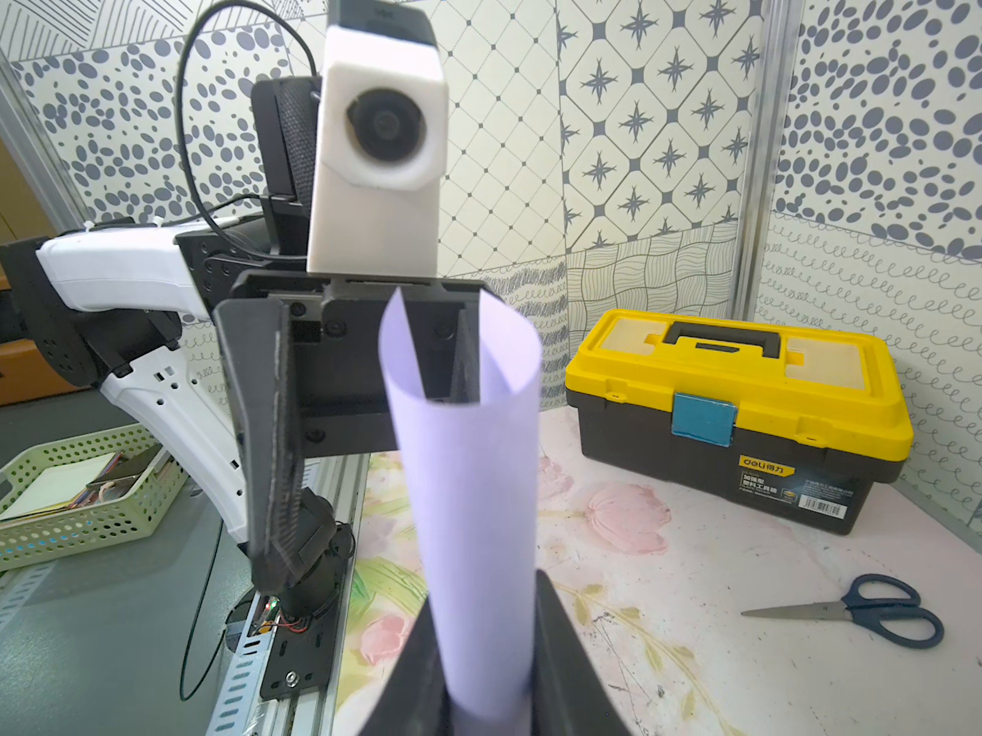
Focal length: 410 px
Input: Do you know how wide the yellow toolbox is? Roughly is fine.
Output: 22 cm
